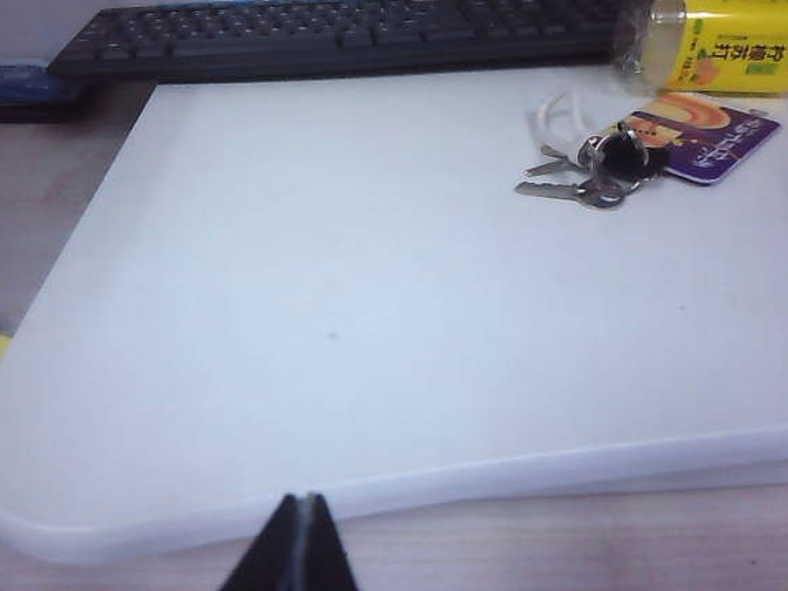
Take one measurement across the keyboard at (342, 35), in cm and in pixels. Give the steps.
True size ≈ 38.9 cm
Edges: (62, 49), (613, 22)
Size in the image = sqrt((613 - 62)^2 + (49 - 22)^2) = 552 px
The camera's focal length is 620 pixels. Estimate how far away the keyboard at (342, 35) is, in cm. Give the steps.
Distance from the camera = focal length * true size / size in the image = 620 * 38.9 / 552 = 43.7 cm
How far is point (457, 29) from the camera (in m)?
0.45
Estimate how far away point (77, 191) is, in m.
0.42
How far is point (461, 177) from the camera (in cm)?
33.1
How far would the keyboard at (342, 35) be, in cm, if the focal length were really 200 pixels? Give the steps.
Distance from the camera = focal length * true size / size in the image = 200 * 38.9 / 552 = 14.1 cm
